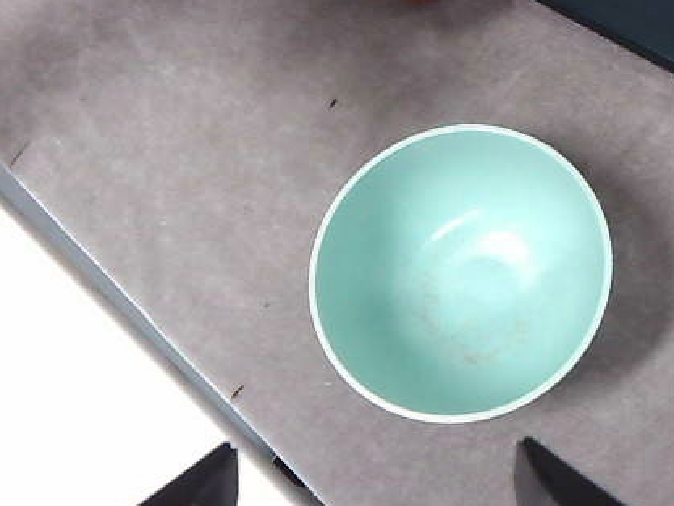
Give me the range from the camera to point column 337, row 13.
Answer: 16.0 inches
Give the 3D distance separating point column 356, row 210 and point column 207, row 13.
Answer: 7.8 inches
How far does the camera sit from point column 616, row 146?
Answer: 12.8 inches
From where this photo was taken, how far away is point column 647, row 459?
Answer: 11.2 inches
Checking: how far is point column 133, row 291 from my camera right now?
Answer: 15.9 inches
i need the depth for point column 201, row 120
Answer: 16.6 inches
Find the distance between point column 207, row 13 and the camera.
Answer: 17.4 inches
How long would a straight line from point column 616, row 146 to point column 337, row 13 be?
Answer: 6.7 inches
